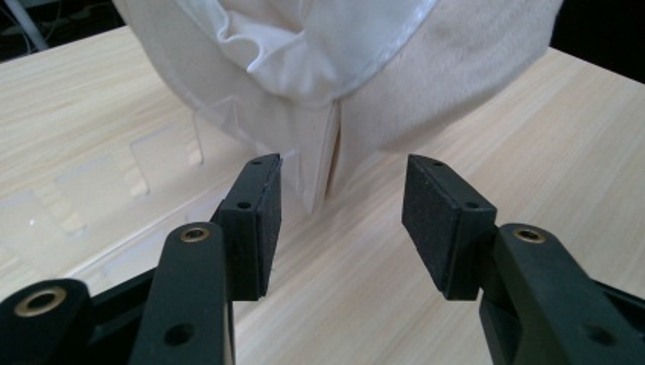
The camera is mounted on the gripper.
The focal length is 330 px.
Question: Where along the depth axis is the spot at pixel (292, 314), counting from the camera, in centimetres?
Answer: Roughly 19 centimetres.

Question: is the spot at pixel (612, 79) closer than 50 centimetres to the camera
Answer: Yes

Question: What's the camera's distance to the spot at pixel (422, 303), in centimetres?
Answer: Its depth is about 20 centimetres.

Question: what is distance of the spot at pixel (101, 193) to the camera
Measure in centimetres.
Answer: About 18 centimetres from the camera.

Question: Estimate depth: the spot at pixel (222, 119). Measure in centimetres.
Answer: It's roughly 21 centimetres from the lens.

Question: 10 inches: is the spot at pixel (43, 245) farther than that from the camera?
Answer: No

